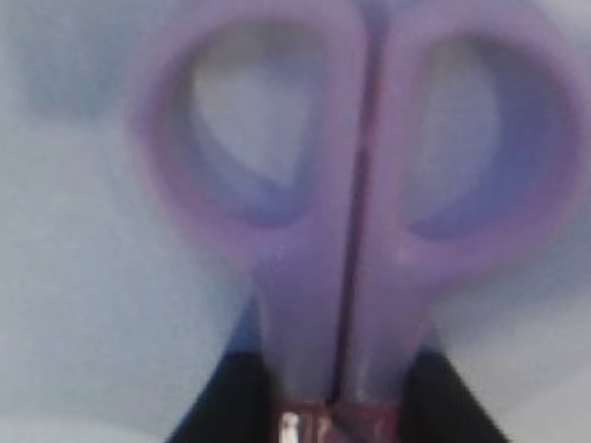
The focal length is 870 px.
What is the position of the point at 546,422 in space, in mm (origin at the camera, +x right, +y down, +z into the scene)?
(36, 29, 124)

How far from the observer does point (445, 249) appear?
10.6 cm

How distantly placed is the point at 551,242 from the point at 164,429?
0.060 meters

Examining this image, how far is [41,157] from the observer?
10.4 cm

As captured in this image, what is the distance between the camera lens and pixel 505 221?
4.16 inches

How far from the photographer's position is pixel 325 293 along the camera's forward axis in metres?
0.107

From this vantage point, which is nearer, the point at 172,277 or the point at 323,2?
the point at 323,2

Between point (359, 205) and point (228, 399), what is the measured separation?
2.8 cm

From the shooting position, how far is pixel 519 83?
9.9 centimetres

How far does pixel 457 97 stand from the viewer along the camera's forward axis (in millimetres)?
100

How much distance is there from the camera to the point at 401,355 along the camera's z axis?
0.113m

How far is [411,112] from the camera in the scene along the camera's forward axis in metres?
0.099

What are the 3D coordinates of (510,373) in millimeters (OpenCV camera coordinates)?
(30, 21, 120)

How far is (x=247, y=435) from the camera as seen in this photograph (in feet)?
0.315

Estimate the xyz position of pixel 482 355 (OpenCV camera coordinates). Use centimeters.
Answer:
(2.5, 1.8, 11.8)

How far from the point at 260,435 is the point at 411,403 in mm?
18

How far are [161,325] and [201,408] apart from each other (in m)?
0.018

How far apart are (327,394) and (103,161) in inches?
1.63

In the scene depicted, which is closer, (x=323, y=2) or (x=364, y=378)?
(x=323, y=2)
